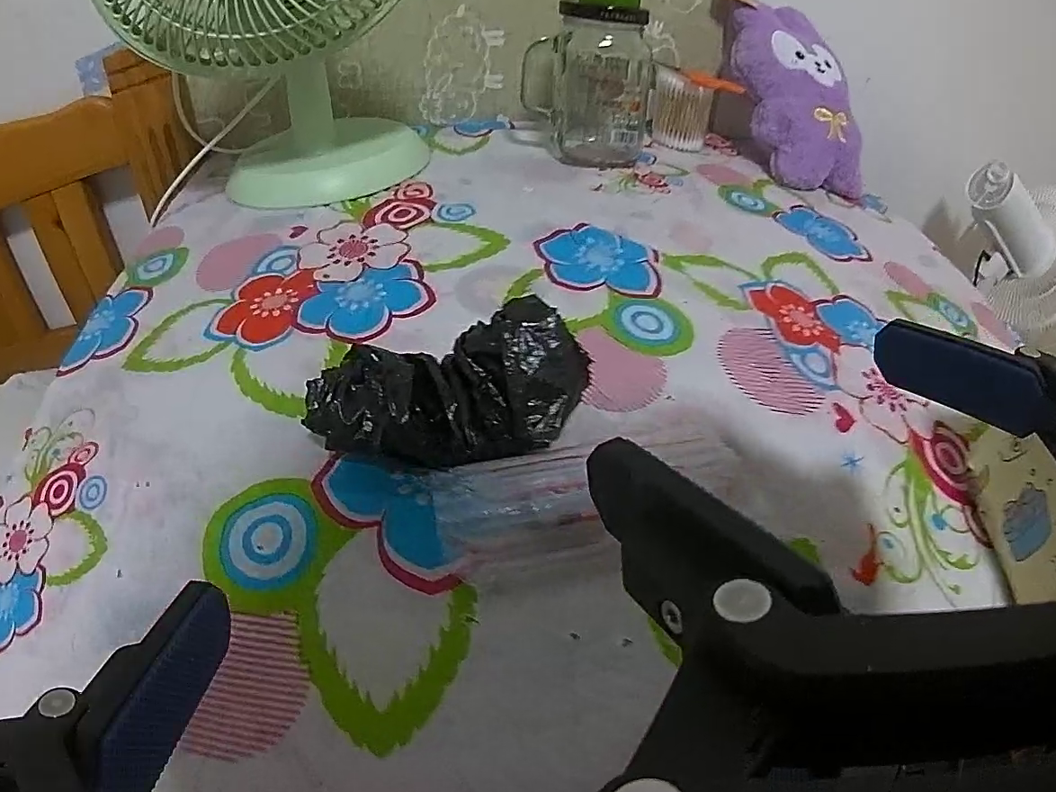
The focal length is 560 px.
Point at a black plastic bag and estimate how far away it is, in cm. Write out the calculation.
Position in the image: (503, 391)
Edge pixels: (320, 434), (587, 356)
Size in the image = √((587 − 320)² + (434 − 356)²) = 278 px
Physical size ≈ 10.2 cm
Distance from the camera = focal length × physical size ÷ size in the image = 560 × 10.2 ÷ 278 = 20.5 cm
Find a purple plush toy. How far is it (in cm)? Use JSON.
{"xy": [783, 63], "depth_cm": 36.9}
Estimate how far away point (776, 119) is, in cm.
39.2
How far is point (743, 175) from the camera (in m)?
0.421
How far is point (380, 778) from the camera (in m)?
0.135
